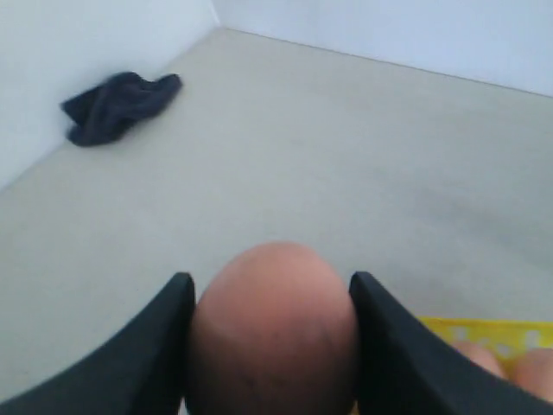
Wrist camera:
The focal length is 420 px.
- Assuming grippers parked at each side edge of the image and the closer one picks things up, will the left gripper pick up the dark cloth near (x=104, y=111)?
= yes
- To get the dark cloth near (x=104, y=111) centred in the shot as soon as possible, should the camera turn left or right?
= left
